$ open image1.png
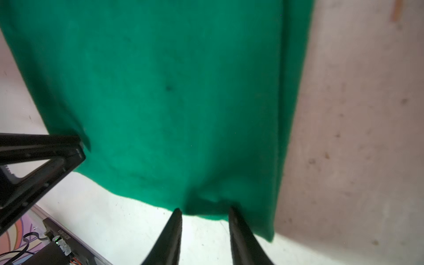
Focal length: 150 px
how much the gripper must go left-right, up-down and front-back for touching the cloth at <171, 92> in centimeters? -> That's 1.6 cm to the left, 7.0 cm up and 1.4 cm forward.
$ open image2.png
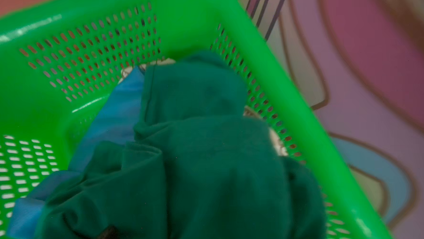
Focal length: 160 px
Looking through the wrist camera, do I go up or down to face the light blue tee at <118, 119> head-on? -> Looks like up.
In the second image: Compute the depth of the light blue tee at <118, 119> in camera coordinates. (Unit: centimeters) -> 18.6 cm or so.
